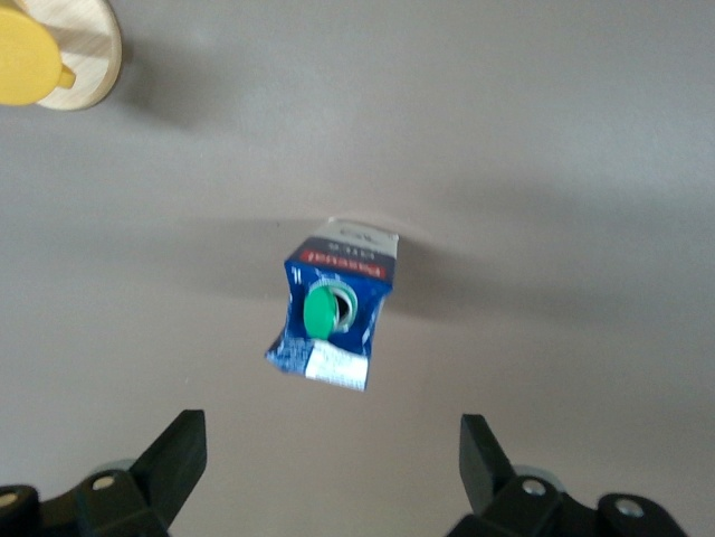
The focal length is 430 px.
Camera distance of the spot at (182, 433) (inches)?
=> ~5.2 inches
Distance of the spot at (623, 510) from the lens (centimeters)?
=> ~9.4 centimeters
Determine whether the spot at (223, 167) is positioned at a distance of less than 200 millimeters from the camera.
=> No
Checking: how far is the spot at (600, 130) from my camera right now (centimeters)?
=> ~40.7 centimeters
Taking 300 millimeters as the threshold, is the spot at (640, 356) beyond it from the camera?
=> Yes
